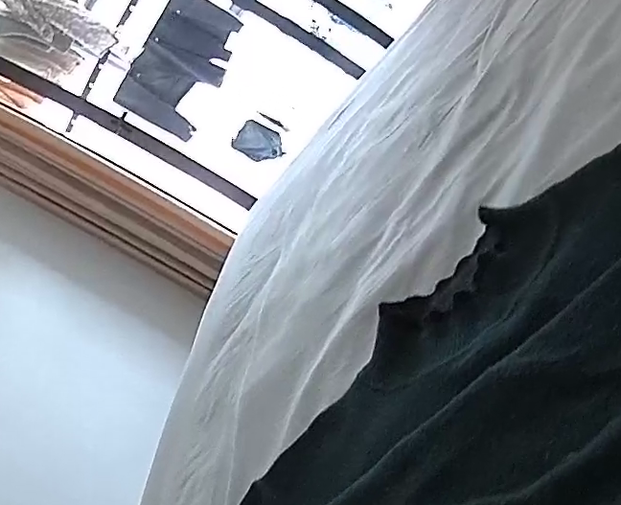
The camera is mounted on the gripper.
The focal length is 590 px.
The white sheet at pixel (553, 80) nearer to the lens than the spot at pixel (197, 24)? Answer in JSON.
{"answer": true}
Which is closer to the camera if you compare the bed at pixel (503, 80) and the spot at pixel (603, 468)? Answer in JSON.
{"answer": "spot at pixel (603, 468)"}
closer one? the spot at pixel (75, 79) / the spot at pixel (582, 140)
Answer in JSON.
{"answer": "spot at pixel (582, 140)"}
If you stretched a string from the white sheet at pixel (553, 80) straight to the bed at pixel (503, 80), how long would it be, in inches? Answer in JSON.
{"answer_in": 4.2}
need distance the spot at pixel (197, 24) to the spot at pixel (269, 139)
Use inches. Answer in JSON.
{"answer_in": 25.4}
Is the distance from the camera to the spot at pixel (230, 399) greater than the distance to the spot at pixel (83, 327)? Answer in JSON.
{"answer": false}
